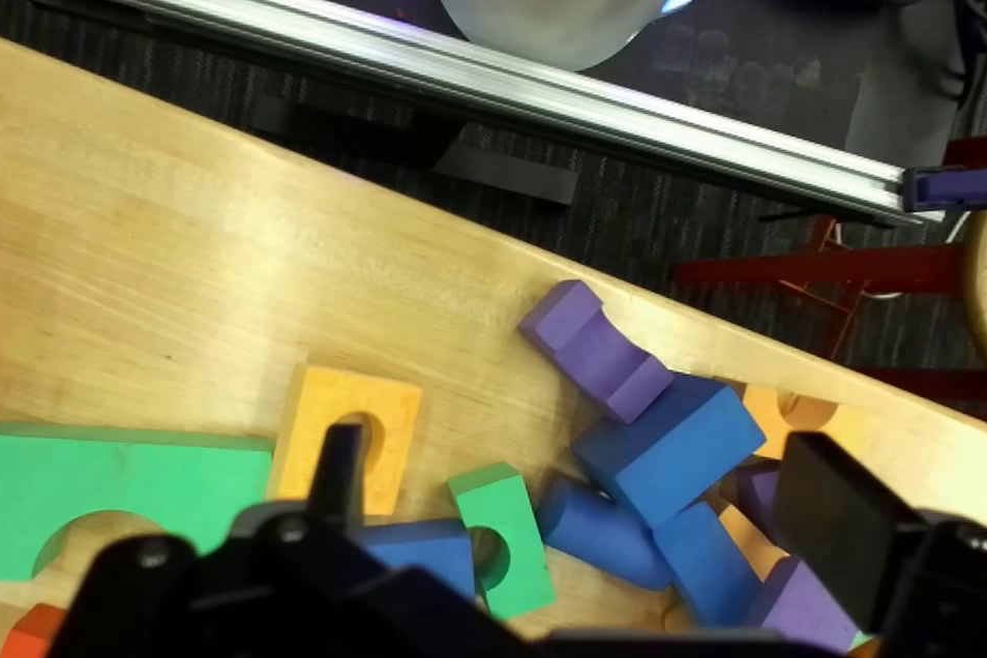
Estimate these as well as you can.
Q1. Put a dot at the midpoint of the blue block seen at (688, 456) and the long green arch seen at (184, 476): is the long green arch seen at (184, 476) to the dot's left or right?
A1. left

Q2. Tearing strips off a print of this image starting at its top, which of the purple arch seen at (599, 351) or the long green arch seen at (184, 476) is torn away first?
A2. the purple arch

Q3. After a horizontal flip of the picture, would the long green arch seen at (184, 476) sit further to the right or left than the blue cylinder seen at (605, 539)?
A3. right

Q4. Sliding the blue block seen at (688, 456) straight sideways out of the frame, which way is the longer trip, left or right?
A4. left

